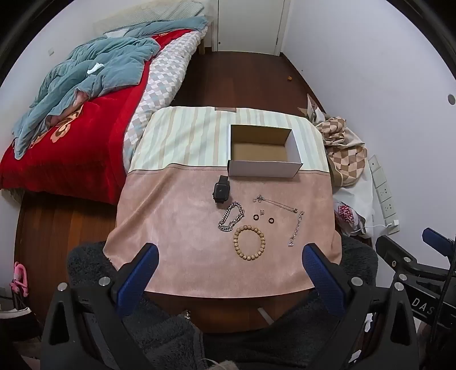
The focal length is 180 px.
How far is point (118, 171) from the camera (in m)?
0.48
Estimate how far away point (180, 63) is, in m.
0.75
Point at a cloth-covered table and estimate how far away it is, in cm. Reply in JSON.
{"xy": [177, 228], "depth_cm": 38.6}
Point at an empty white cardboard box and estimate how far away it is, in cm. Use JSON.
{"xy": [264, 168], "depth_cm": 41.7}
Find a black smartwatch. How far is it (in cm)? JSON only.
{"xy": [221, 192], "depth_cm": 38.1}
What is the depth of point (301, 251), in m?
0.38
